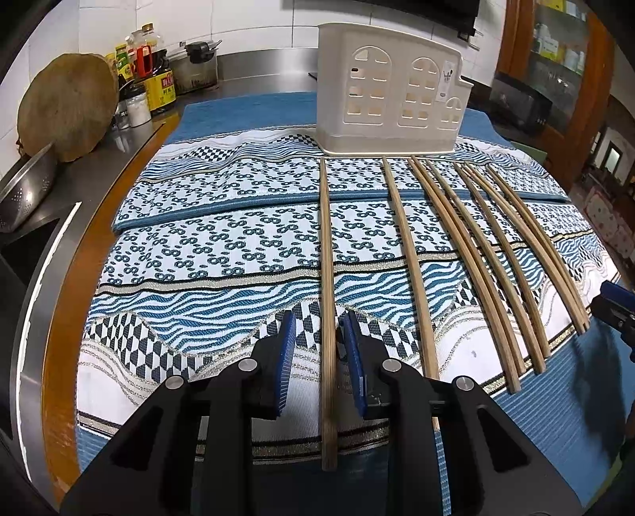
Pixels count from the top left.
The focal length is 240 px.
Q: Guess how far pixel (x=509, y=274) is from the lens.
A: 154 mm
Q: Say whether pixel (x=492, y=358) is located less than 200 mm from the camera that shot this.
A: yes
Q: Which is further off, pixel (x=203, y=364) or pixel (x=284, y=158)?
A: pixel (x=284, y=158)
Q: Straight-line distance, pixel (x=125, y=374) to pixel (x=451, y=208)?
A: 267 mm
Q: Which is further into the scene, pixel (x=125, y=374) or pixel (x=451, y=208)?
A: pixel (x=451, y=208)
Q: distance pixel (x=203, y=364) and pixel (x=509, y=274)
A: 223 mm
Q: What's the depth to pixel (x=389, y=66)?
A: 172 mm
